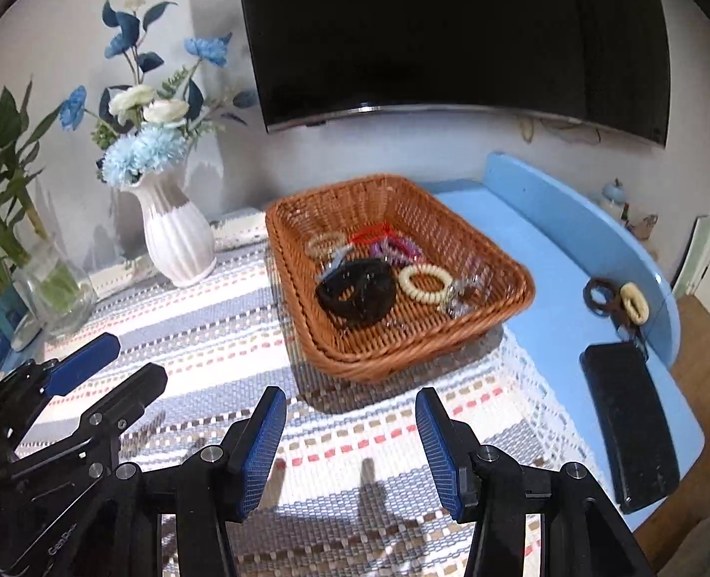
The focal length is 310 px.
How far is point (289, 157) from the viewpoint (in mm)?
467

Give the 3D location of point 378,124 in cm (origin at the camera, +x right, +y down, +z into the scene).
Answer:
(3.8, -27.4, 45.9)

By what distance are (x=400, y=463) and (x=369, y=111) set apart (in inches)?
15.32

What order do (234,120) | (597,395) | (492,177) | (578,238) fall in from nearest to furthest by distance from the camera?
1. (597,395)
2. (578,238)
3. (234,120)
4. (492,177)

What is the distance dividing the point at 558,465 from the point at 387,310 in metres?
0.197

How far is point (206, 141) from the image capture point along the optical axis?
0.414m

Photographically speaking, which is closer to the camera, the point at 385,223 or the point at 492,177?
the point at 385,223

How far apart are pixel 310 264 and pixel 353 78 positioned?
242mm

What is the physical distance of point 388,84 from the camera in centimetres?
33.1

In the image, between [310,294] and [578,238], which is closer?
[310,294]

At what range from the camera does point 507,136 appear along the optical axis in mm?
500

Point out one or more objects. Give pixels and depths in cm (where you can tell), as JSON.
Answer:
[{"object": "glass jar", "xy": [55, 286]}, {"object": "black bangle", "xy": [357, 292]}, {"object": "cream spiral ring", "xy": [424, 281]}, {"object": "brown wicker basket", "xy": [309, 322], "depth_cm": 21.9}, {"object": "red ring", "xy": [372, 234]}, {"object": "purple spiral", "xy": [400, 247], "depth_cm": 34.0}]

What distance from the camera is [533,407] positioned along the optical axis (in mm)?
203

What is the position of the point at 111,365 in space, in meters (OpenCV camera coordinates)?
(-0.308, 0.089, 0.288)

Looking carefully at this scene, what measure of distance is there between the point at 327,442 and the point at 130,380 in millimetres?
148

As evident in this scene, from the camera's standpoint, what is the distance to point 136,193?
0.292m

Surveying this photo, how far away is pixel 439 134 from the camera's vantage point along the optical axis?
48.6 cm

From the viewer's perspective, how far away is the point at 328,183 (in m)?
0.507
